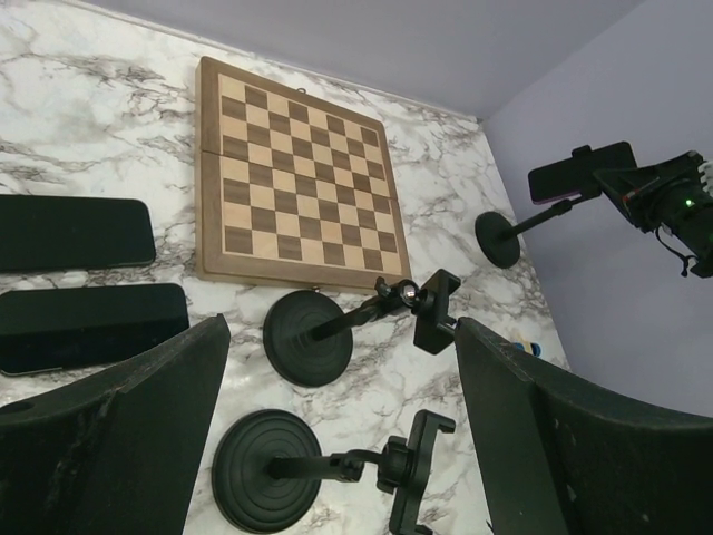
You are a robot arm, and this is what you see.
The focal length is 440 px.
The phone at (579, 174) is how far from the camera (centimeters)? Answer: The phone at (579, 174) sits about 64.9 centimeters away.
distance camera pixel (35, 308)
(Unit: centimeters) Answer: Roughly 35.8 centimeters from the viewpoint.
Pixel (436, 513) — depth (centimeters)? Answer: Around 52.7 centimeters.
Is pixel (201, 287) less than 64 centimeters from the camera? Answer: yes
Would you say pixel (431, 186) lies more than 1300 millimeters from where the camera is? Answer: no
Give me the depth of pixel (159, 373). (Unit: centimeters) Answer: I'd estimate 10.0 centimeters.
